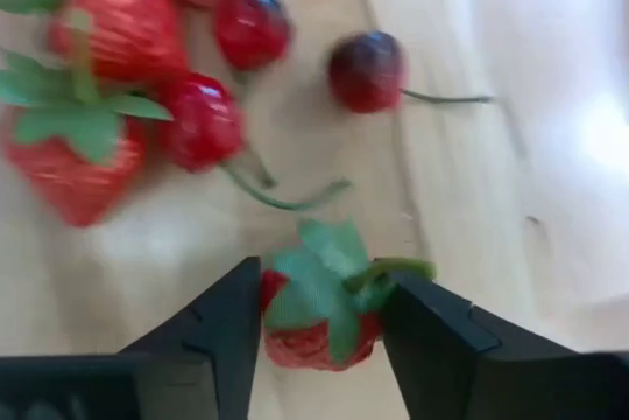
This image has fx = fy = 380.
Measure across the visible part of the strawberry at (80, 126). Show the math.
Physical size ≈ 3.8 cm
Edges: (22, 55), (127, 185)
Size in pixels = √((127 − 22)² + (185 − 55)²) = 167 px
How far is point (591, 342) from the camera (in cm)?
12.3
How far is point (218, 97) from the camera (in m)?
0.10
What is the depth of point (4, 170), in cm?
10.7
